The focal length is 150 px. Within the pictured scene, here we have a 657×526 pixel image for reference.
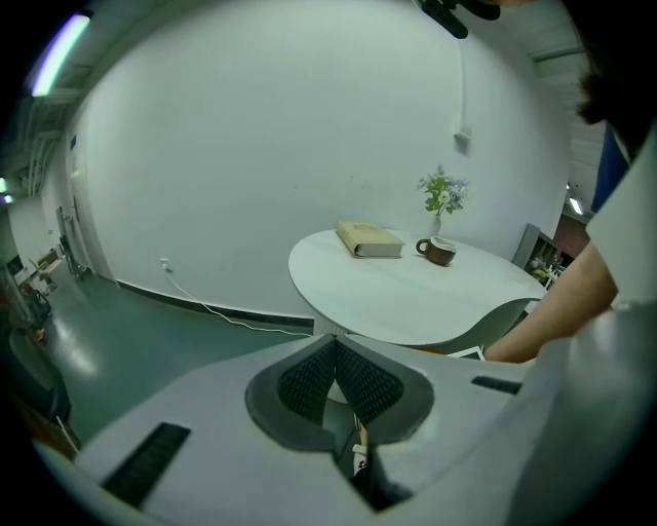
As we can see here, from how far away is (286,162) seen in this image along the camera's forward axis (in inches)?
23.10

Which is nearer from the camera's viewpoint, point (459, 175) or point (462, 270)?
point (462, 270)

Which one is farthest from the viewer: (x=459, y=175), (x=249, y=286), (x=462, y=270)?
(x=249, y=286)

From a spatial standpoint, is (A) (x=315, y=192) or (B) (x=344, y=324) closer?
(B) (x=344, y=324)

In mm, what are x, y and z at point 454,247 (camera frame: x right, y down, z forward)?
(390, -45, 416)

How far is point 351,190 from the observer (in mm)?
653

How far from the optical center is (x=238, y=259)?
0.794 metres

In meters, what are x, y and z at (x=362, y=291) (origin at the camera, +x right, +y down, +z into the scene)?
(0.062, 0.059, 0.298)

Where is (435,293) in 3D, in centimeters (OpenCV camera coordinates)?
(23.6, 7.2, 30.8)

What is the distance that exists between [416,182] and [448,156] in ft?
0.761

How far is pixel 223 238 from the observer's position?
73.5cm

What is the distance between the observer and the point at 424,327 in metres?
0.225

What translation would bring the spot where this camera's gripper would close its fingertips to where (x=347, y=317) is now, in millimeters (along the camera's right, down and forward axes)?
(17, 36, 125)

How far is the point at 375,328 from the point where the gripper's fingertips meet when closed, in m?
0.135

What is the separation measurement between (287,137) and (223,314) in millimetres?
1209

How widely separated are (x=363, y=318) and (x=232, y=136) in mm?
859

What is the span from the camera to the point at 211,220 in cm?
68.3

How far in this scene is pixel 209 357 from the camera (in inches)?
29.34

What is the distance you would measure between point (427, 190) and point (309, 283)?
1.872ft

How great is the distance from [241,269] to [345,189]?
0.710 meters

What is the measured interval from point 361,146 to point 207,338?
4.767ft

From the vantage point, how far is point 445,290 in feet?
1.058

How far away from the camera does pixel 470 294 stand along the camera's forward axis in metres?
0.312

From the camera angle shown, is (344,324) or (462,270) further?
(462,270)

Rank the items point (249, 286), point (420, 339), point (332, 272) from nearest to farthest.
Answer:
point (420, 339), point (332, 272), point (249, 286)

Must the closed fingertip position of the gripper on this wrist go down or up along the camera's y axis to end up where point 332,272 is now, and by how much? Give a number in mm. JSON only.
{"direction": "up", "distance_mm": 28}

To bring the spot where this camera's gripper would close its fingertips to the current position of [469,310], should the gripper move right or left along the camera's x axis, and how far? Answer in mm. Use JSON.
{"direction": "right", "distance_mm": 290}
